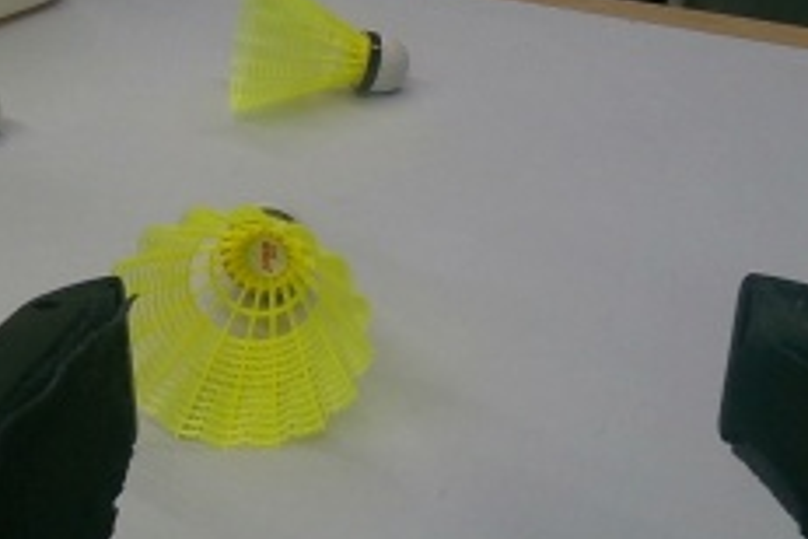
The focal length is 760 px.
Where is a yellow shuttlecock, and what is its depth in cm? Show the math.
Location: (253, 351)
Edges: (243, 208), (243, 442)
Span in the image = 442 − 208 = 234 px
Real span ≈ 6.5 cm
Distance from the camera = focal length × real span ÷ span in the image = 760 × 6.5 ÷ 234 = 21.1 cm
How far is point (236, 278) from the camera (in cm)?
22.6
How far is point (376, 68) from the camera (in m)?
0.34
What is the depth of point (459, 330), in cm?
22.7
